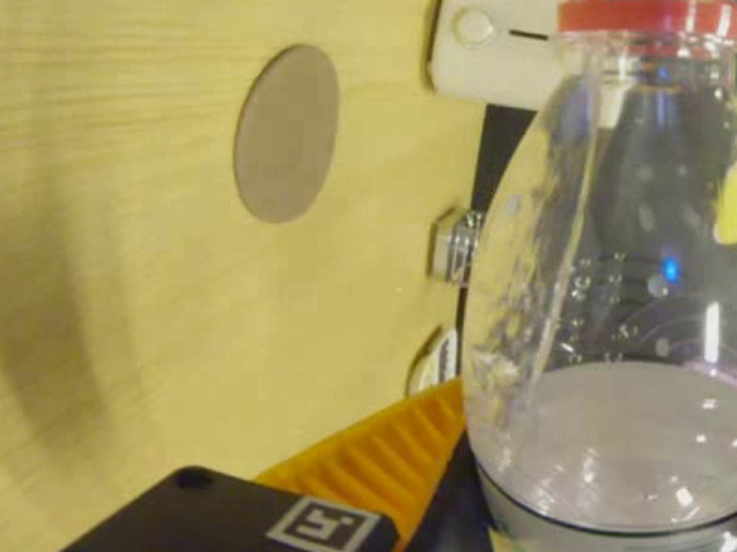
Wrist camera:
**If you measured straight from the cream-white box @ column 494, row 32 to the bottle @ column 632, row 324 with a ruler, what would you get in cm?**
About 39.7 cm

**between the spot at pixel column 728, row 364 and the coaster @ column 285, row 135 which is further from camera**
The coaster @ column 285, row 135

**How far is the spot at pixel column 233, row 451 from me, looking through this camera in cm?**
About 32.0 cm

